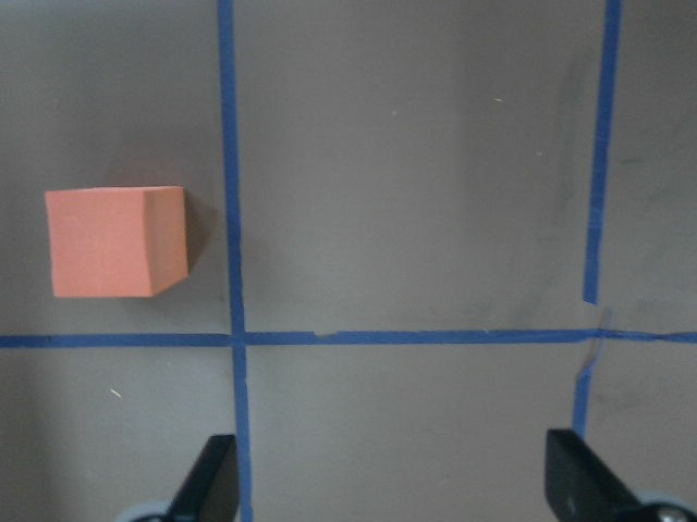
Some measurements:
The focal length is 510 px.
**Question:** Distance of the orange block from the gripper fingertips?
**Answer:** 20.9 cm.

